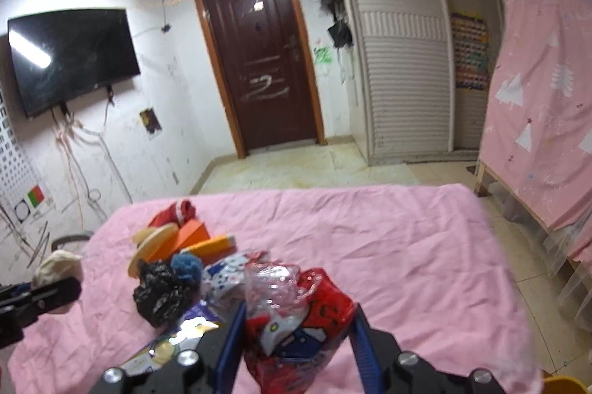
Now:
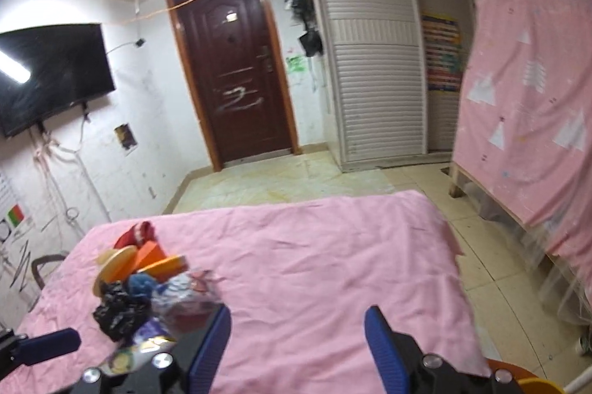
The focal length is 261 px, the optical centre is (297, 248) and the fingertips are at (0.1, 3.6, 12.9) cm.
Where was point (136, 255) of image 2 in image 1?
[178, 234]
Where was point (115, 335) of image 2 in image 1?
[158, 319]
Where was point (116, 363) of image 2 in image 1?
[158, 351]
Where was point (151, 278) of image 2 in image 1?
[197, 259]
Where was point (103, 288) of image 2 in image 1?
[143, 268]
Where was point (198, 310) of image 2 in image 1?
[254, 294]
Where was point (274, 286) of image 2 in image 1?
[336, 271]
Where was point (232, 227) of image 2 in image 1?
[283, 209]
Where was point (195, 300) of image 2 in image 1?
[252, 283]
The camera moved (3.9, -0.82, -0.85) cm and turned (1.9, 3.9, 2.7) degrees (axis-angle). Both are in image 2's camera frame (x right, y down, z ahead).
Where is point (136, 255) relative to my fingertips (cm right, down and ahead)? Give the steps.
In image 1: (178, 234)
Lens distortion: too large to triangulate
Estimated depth ≈ 25.8 cm
Right of the camera ≈ -18.5 cm
Down from the camera ≈ 0.8 cm
From the fingertips = (right, down, depth) − fingertips = (-18.5, 0.8, 25.8) − (0.1, 3.6, 12.9) = (-18.6, -2.8, 12.9) cm
If I closed now, would that point be between the fingertips? no
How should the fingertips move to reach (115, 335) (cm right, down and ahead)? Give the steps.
In image 1: (158, 319)
Lens distortion: too large to triangulate
Estimated depth ≈ 17.5 cm
Right of the camera ≈ -15.7 cm
Down from the camera ≈ 7.5 cm
From the fingertips = (right, down, depth) − fingertips = (-15.7, 7.5, 17.5) − (0.1, 3.6, 12.9) = (-15.8, 3.9, 4.6) cm
If I closed now, would that point be between the fingertips? no
